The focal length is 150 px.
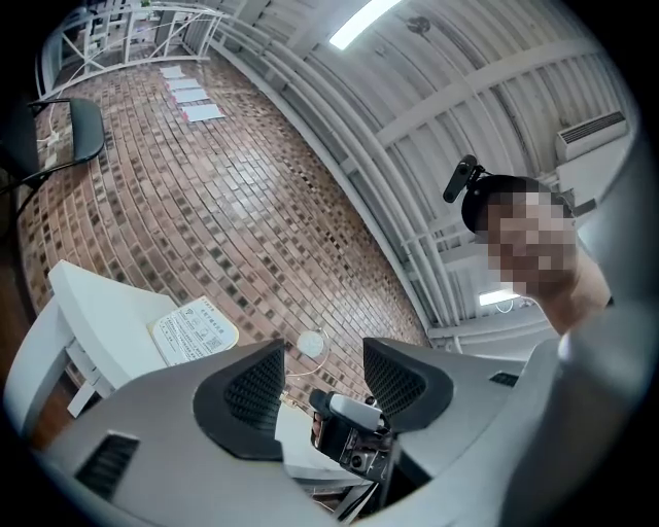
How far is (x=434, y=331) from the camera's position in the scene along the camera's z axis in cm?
218.0

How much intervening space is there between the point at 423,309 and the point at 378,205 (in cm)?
184.2

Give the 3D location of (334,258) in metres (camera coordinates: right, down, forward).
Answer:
(0.062, -0.020, 1.194)

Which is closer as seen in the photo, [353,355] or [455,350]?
[353,355]

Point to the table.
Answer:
[93, 308]

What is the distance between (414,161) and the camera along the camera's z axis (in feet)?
4.956

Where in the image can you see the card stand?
(195,329)

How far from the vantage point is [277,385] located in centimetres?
9.6

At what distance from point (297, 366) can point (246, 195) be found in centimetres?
105.1

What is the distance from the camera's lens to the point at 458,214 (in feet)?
4.801

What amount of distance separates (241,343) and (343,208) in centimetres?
135.6

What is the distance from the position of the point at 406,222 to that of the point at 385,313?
3.243 ft

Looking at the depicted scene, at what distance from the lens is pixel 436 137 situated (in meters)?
1.233

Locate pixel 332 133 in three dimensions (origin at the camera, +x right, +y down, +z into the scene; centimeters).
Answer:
(6.4, -136.2, 137.7)

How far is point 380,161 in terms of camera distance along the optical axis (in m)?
1.414

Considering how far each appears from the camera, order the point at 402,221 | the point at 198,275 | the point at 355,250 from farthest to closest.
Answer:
the point at 402,221, the point at 355,250, the point at 198,275

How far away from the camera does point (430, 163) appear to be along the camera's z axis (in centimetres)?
142.6

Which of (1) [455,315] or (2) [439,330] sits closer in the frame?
(1) [455,315]

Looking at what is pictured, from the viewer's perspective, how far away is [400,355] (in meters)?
0.075
